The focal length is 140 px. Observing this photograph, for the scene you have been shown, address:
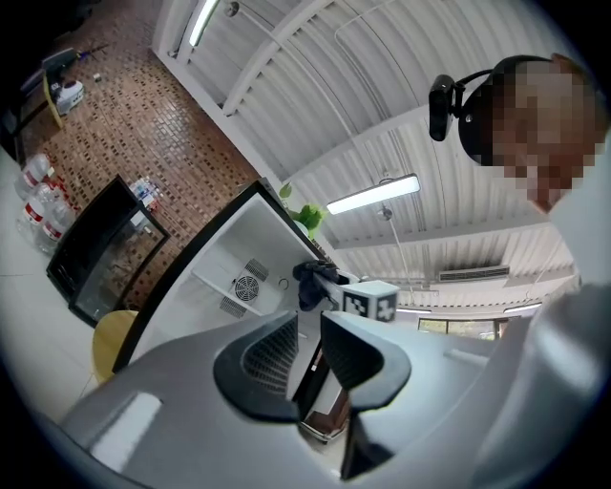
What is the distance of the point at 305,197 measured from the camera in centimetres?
254.2

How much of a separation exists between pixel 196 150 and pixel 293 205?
164.9 centimetres

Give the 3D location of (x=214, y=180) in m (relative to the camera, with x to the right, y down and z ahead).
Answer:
(-1.179, -0.761, 1.550)

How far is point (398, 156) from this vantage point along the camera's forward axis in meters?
1.398

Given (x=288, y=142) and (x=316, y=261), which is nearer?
(x=316, y=261)

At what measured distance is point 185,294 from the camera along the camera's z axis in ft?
1.046

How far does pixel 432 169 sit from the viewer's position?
1.298 m

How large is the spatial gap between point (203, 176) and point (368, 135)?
1.953 meters

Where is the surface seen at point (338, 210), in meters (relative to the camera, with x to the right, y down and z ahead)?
(0.414, -0.424, 1.931)

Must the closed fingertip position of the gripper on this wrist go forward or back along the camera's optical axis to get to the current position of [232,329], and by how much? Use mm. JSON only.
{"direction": "back", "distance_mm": 44}

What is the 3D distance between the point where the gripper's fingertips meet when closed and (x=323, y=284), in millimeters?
203

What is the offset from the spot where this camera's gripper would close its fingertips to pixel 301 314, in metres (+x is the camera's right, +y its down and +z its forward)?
(-0.032, 0.197, 0.350)

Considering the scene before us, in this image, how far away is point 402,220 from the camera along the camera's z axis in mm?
2048

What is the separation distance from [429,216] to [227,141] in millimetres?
3145

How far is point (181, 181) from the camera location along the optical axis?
1.268 metres

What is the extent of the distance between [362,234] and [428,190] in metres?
1.395

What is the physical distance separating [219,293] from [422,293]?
4360mm

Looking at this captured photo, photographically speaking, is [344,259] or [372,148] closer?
[372,148]

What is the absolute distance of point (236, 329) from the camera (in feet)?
0.221

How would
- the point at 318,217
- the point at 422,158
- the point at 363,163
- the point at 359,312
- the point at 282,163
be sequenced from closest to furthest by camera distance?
the point at 359,312, the point at 318,217, the point at 422,158, the point at 363,163, the point at 282,163

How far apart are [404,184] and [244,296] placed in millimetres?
1640

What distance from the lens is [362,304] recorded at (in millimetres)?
204

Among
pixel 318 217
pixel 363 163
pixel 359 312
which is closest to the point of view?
pixel 359 312

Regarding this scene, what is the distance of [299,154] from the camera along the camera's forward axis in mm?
1929

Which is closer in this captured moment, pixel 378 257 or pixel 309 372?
pixel 309 372

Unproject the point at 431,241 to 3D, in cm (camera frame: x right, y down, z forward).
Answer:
(190.7, -0.4, 182.8)

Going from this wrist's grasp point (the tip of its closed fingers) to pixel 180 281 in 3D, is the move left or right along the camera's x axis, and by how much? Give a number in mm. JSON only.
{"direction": "left", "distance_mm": 212}
